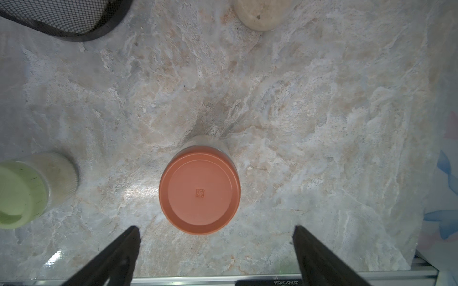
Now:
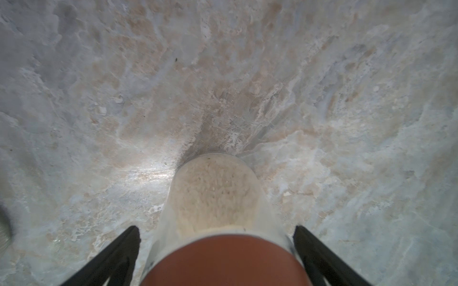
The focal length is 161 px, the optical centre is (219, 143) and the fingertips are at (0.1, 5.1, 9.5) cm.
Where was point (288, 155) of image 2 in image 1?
[247, 141]
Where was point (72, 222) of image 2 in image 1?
[114, 179]
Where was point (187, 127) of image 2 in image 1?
[188, 121]
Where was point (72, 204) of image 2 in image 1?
[117, 166]
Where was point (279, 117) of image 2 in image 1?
[240, 118]
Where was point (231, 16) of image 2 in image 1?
[212, 66]
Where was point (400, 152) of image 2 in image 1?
[319, 143]
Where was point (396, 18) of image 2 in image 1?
[297, 68]
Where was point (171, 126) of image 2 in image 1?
[179, 120]
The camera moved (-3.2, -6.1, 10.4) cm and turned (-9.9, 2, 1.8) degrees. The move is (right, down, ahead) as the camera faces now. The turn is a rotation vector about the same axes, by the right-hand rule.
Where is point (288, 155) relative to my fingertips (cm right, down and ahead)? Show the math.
In image 1: (247, 141)
Lens distortion: small
With the camera's turn undone = (247, 141) rotated by (9.9, -2, -1.8) degrees = (241, 112)
Shift in x = 241 - 288 = -47 px
Pixels from centre = 241 - 219 = 22 px
Depth = (focal length * move right - pixels from centre * move ahead) / shift = (161 * (-3.2) - 22 * 10.4) / (-47) = (-515.2 - 228.8) / (-47) = -744 / (-47) = 15.8 cm
Right of the camera = (x - centre x) * depth / focal length = (288 - 219) * 15.8 / 161 = 6.8 cm
Down from the camera = (y - centre y) * depth / focal length = (155 - 143) * 15.8 / 161 = 1.2 cm
Offset = (right, down, depth) - fingertips = (6.8, 1.2, 15.8) - (0.1, 5.1, 9.5) = (6.7, -3.9, 6.3) cm
Between the fingers? no
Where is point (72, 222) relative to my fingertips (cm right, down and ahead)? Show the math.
In image 1: (114, 179)
Lens distortion: small
With the camera's turn undone = (114, 179) rotated by (9.9, -2, -1.8) degrees = (109, 154)
Shift in y = 154 - 222 = -68 px
Pixels from centre = 154 - 143 = 11 px
Depth = (focal length * move down - pixels from centre * move ahead) / shift = (161 * (-6.1) - 11 * 10.4) / (-68) = (-982.1 - 114.4) / (-68) = -1096.5 / (-68) = 16.1 cm
Right of the camera ≈ -14.7 cm
Down from the camera ≈ 7.5 cm
Offset = (right, down, depth) - fingertips = (-14.7, 7.5, 16.1) - (0.1, 5.1, 9.5) = (-14.8, 2.4, 6.6) cm
Between the fingers? no
